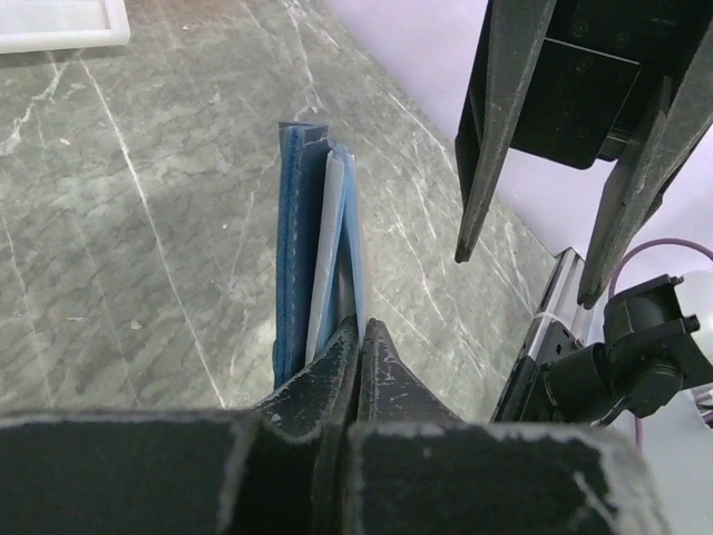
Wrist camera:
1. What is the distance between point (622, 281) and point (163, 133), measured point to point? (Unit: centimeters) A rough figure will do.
61 centimeters
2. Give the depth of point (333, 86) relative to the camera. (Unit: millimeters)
537 millimeters
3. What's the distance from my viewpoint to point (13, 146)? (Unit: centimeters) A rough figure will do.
29 centimeters
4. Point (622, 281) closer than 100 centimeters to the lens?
yes
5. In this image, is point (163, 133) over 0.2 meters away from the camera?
yes
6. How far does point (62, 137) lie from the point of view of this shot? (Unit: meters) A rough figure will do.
0.31 meters
